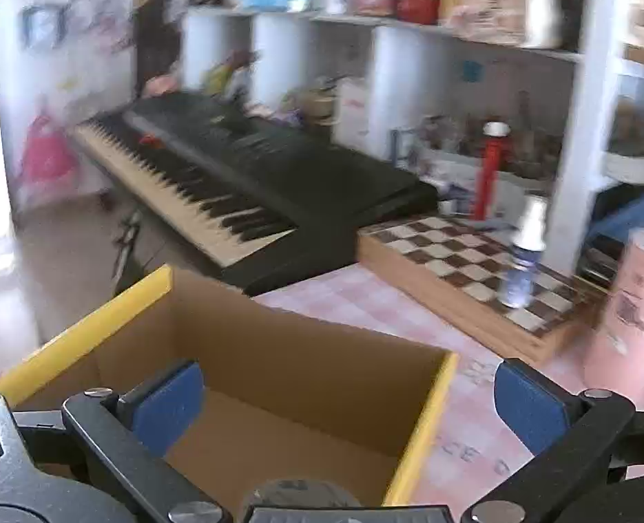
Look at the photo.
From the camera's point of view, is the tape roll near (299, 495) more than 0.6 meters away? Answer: nope
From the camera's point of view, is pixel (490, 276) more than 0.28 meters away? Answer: yep
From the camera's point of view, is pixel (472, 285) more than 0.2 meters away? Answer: yep
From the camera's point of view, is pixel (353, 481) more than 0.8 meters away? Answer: nope
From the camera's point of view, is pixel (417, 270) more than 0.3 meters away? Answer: yep
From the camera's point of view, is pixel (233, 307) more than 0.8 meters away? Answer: nope
